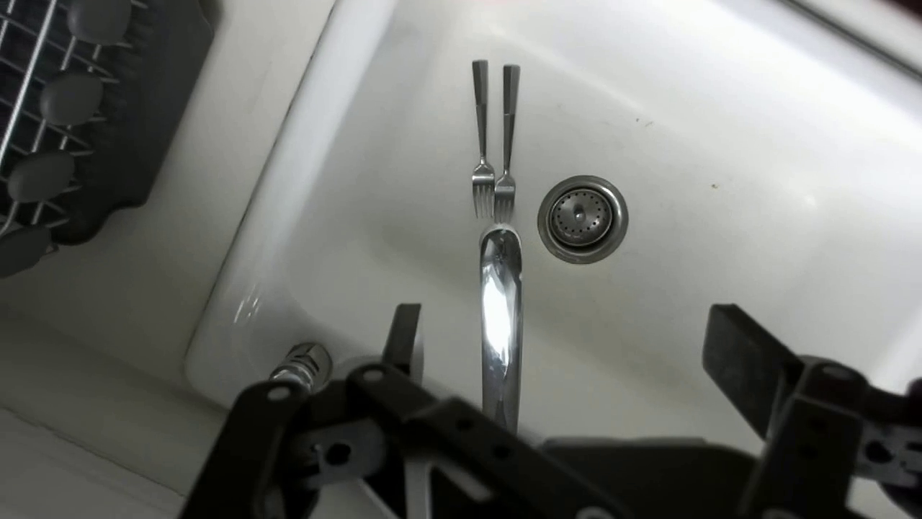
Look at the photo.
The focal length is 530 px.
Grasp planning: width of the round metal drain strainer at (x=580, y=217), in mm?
about 77 mm

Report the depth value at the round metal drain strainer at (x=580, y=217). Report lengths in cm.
about 67.7 cm

